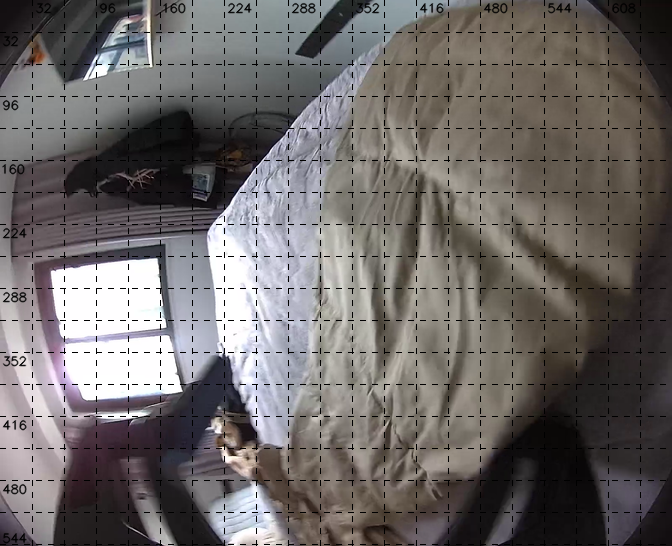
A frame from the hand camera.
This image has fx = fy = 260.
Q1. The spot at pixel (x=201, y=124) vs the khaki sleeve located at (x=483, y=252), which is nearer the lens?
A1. The khaki sleeve located at (x=483, y=252).

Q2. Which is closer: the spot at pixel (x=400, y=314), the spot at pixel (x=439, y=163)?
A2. The spot at pixel (x=439, y=163).

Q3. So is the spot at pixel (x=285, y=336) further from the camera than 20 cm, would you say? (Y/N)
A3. Y.

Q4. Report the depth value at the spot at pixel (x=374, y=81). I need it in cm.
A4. Approx. 14.0 cm.

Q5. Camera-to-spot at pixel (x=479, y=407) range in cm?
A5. Approx. 9.8 cm.

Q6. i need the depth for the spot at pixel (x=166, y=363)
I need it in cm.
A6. Approx. 178.7 cm.

